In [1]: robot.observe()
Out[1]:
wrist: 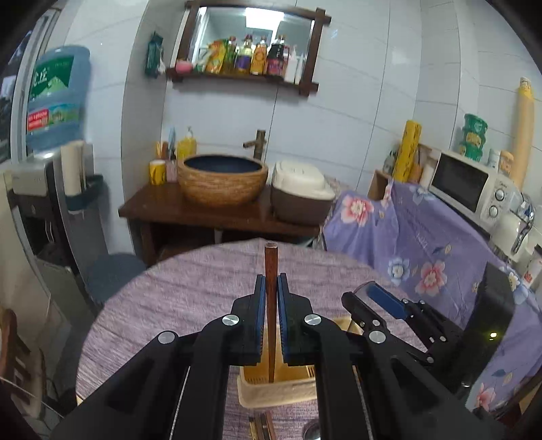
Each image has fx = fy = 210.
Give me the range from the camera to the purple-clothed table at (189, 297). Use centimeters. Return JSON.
{"value_cm": 38.8}
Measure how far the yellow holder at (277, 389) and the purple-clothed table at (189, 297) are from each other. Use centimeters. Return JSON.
{"value_cm": 28.6}
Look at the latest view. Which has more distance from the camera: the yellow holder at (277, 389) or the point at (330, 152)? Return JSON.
{"value": "point at (330, 152)"}
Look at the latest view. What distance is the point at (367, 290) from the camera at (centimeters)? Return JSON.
{"value_cm": 20.2}
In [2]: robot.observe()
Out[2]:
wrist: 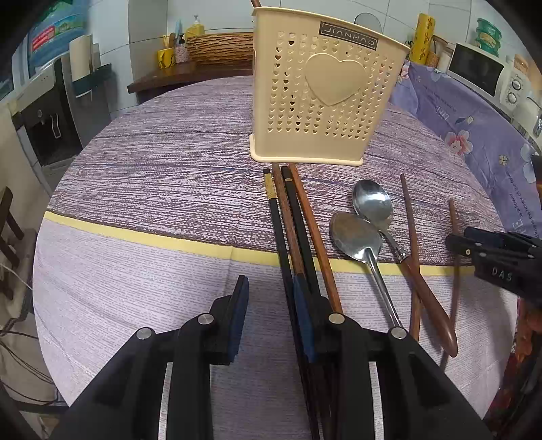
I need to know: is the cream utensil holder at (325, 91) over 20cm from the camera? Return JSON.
{"value": false}
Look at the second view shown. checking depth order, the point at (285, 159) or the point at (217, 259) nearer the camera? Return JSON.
{"value": "point at (217, 259)"}
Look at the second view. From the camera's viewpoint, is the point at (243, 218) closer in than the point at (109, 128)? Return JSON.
{"value": true}
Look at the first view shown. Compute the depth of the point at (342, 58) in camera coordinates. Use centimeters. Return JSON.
{"value_cm": 80.3}
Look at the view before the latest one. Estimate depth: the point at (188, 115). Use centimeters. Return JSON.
{"value_cm": 89.9}
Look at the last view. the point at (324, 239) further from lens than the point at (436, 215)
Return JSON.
{"value": false}
